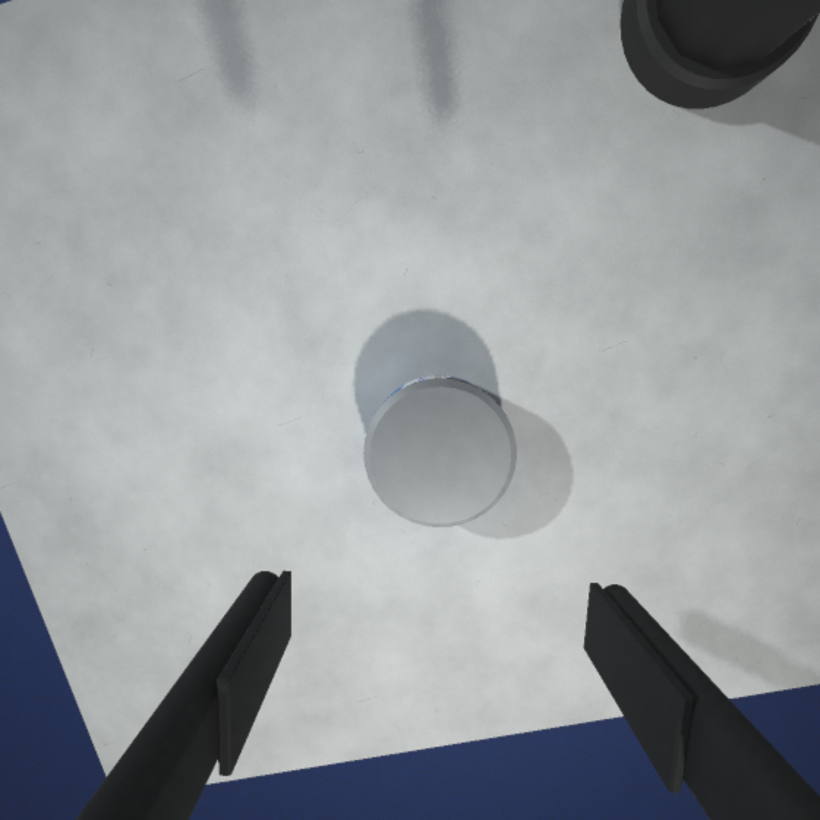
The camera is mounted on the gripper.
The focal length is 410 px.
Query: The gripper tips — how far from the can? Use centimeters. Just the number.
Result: 11.7
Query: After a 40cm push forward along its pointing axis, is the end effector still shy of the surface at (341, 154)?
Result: No
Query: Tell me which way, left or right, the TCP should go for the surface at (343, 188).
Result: left
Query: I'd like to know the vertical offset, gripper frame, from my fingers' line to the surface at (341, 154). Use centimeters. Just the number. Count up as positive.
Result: +18.3
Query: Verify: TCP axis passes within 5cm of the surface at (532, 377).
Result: No
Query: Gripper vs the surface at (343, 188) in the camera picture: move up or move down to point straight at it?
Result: up
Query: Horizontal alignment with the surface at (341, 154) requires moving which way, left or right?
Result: left
